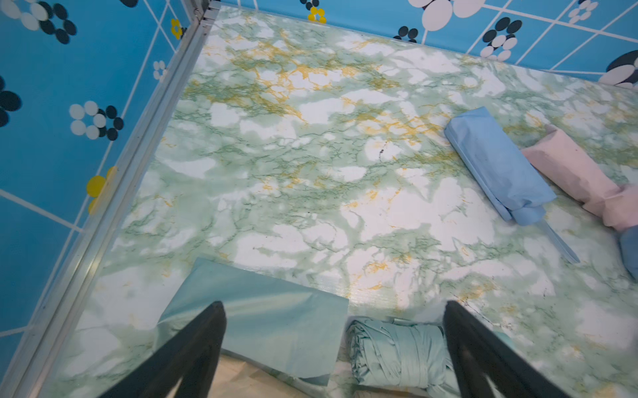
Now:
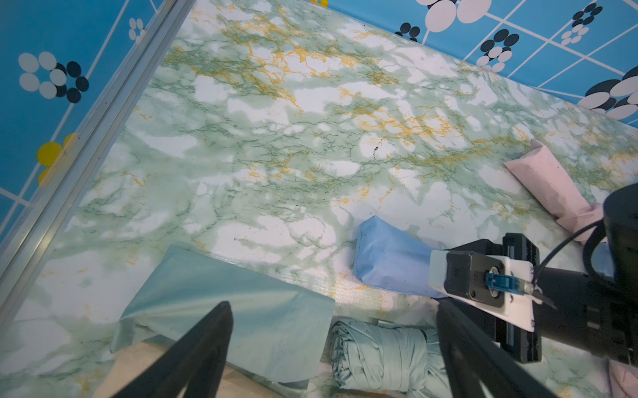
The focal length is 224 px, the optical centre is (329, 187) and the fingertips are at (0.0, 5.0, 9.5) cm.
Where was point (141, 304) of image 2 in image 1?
[174, 311]
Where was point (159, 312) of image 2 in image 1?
[190, 316]
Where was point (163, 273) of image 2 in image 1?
[191, 283]
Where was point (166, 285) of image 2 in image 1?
[195, 292]
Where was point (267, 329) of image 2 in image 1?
[285, 329]
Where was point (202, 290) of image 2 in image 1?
[225, 296]
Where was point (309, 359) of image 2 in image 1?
[326, 355]
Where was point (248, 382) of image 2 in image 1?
[272, 380]
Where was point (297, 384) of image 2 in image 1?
[317, 380]
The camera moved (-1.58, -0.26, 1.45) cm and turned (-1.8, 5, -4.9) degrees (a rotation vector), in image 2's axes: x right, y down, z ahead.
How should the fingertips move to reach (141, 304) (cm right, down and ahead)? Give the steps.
Match in image 1: (174, 311)
Lens distortion: small, but non-square pixels can throw off triangulation
Depth by eye ≈ 18.0 cm
Right of the camera ≈ -15.2 cm
Down from the camera ≈ 8.9 cm
From the fingertips = (right, down, depth) - fingertips = (-15.2, 8.9, 18.0) - (0.0, 5.0, 9.5) = (-15.2, 3.9, 8.5) cm
Would the fingertips close on that exact spot? no
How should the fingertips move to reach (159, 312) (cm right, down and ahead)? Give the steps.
Match in image 1: (190, 316)
Lens distortion: small, but non-square pixels can throw off triangulation
Depth by eye ≈ 18.1 cm
Right of the camera ≈ -13.8 cm
Down from the camera ≈ 9.5 cm
From the fingertips = (right, down, depth) - fingertips = (-13.8, 9.5, 18.1) - (0.0, 5.0, 9.5) = (-13.8, 4.5, 8.6) cm
Would the fingertips close on that exact spot? no
